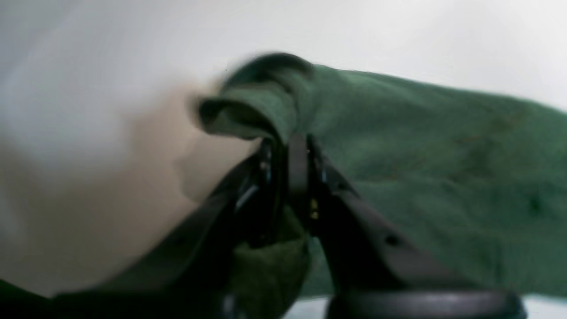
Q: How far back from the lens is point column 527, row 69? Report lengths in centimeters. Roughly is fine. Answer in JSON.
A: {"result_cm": 23}
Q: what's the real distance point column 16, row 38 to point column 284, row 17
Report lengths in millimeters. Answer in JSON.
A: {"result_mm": 268}
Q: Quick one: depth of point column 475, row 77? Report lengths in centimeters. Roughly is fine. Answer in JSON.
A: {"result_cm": 23}
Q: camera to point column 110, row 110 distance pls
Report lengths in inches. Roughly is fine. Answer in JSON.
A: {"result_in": 9}
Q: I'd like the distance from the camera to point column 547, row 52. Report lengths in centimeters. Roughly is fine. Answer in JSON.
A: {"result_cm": 23}
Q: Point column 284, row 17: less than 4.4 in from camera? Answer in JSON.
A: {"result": false}
